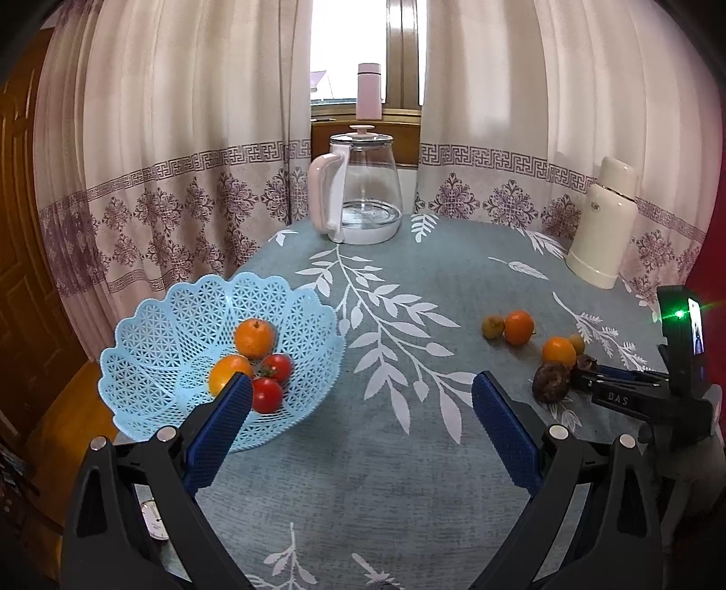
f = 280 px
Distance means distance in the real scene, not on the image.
[INFO] distance from the spot at pixel 361,316 to the spot at pixel 574,159: 68.6 cm
[INFO] more distant of the spot at pixel 361,316 / the spot at pixel 141,159: the spot at pixel 141,159
[INFO] lens-to-spot at pixel 364,384 distance: 24.3 cm
[INFO] distance camera to the spot at pixel 244,269: 39.0 cm
[INFO] more distant of the spot at pixel 574,159 / the spot at pixel 453,485: the spot at pixel 574,159
[INFO] distance from camera to the spot at pixel 426,64: 42.6 cm
